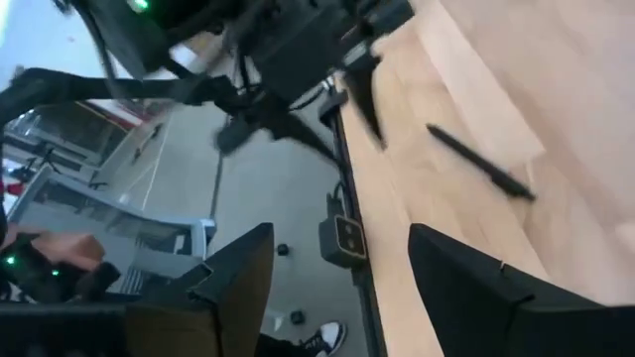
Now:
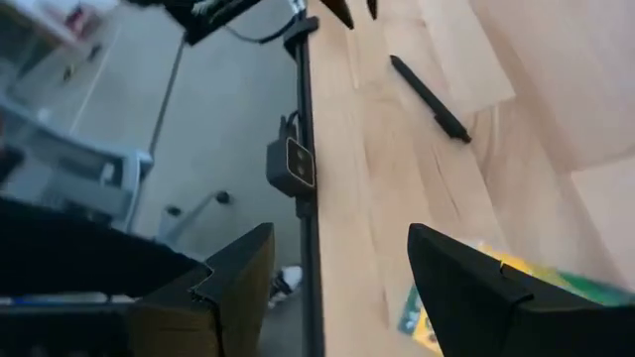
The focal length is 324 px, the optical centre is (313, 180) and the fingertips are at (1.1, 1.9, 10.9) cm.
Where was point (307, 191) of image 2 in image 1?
[360, 263]
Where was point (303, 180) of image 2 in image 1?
[354, 253]
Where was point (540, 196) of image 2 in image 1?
[590, 254]
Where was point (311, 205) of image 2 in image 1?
[365, 276]
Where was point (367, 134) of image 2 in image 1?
[410, 200]
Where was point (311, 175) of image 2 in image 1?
[361, 245]
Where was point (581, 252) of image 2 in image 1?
out of view
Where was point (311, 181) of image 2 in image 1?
[362, 252]
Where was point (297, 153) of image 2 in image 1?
[345, 228]
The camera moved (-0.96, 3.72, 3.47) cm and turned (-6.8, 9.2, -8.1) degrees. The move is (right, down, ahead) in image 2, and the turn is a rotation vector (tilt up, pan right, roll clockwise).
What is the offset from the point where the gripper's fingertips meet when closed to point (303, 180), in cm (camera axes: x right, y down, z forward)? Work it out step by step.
Match in image 1: (354, 253)
Lens distortion: small
Without the rotation = (354, 253) rotated by (6.8, -9.2, 8.1) degrees = (294, 215)
Parallax in y = 215 − 180 = 35 px
Pixels from centre = 215 − 180 = 35 px
Depth = (focal length × move down − pixels from centre × move ahead) ÷ parallax = (324 × 3.72 − 35 × 3.47) ÷ 35 = (1205.28 − 121.45) ÷ 35 = 1083.83 ÷ 35 = 31.0 cm
Right of the camera = (x − centre x) × depth ÷ focal length = (303 − 313) × 31.0 ÷ 324 = -1.0 cm
Down from the camera = (y − centre y) × depth ÷ focal length = (180 − 180) × 31.0 ÷ 324 = 0.0 cm
Offset = (right, down, depth) − fingertips = (-1.0, 0.0, 31.0) − (1.1, 1.9, 10.9) = (-2.1, -1.9, 20.1) cm
Between the fingers? no
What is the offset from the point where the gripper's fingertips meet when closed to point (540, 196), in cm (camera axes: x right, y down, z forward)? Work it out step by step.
Match in image 1: (590, 254)
Lens distortion: small
Without the rotation = (590, 254) rotated by (6.8, -9.2, 8.1) degrees = (497, 239)
Parallax in x = 497 − 540 = -43 px
Pixels from centre = 497 − 313 = 184 px
Depth = (focal length × move right − pixels from centre × move ahead) ÷ parallax = (324 × (-0.96) − 184 × 3.47) ÷ (-43) = (-311.04 − 638.48) ÷ (-43) = -949.52 ÷ (-43) = 22.1 cm
Right of the camera ≈ 15.7 cm
Down from the camera ≈ 1.1 cm
Offset = (right, down, depth) − fingertips = (15.7, 1.1, 22.1) − (1.1, 1.9, 10.9) = (14.6, -0.8, 11.2) cm
Between the fingers? no
